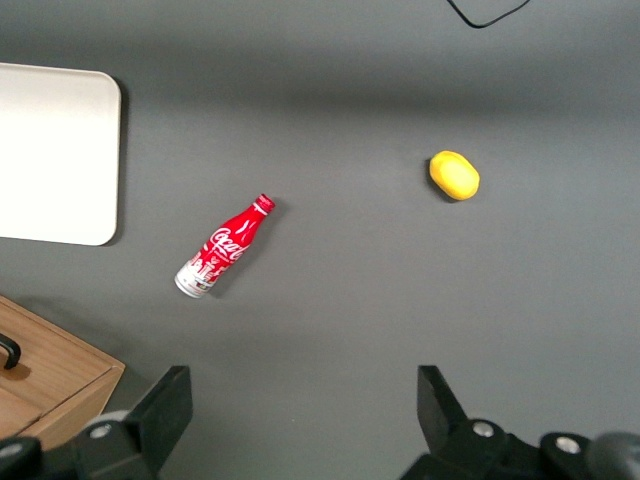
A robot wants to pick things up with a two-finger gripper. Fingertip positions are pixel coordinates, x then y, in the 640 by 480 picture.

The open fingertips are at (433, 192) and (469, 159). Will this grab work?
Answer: Yes

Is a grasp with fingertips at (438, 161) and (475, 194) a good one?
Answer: No

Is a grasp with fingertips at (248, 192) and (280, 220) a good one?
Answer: No

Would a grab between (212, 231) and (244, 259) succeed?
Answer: Yes

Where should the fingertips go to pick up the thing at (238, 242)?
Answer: [[212, 228], [246, 260]]

